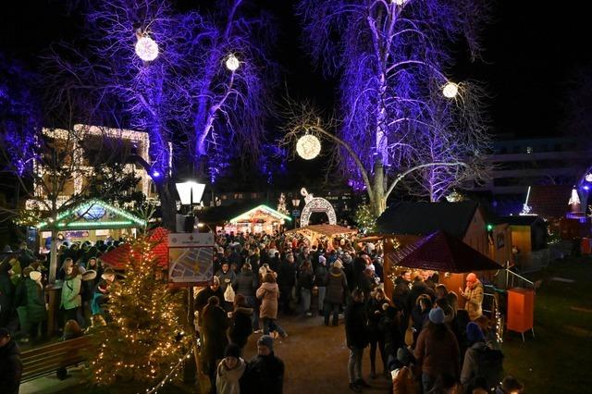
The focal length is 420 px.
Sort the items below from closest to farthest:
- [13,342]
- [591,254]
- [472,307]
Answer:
[13,342], [472,307], [591,254]

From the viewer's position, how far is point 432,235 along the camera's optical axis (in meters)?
9.38

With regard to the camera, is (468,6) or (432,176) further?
(432,176)

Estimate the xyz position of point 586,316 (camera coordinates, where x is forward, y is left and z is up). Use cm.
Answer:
(1151, -799, -329)

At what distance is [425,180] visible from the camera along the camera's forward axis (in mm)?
33562

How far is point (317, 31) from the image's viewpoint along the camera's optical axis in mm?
17875

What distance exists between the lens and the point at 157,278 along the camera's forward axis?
6809 millimetres

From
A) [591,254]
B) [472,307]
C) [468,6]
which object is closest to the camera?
[472,307]

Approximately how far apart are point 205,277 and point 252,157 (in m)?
13.3

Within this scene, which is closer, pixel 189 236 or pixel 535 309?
pixel 189 236

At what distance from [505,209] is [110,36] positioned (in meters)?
50.7

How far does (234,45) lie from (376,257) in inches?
434

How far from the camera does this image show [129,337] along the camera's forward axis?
6305 millimetres

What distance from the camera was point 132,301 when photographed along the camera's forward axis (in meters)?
6.44

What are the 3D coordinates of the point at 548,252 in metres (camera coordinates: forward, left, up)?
(22.08, -13.33, -2.90)

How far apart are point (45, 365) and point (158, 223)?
21737 mm

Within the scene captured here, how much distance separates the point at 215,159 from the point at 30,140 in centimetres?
1158

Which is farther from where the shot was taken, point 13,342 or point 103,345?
point 103,345

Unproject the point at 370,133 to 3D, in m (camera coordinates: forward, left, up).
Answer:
(17.44, -3.10, 2.64)

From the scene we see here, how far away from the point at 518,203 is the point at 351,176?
39.3m

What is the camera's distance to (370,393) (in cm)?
657

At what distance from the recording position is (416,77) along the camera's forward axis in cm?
1767

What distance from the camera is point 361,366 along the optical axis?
276 inches
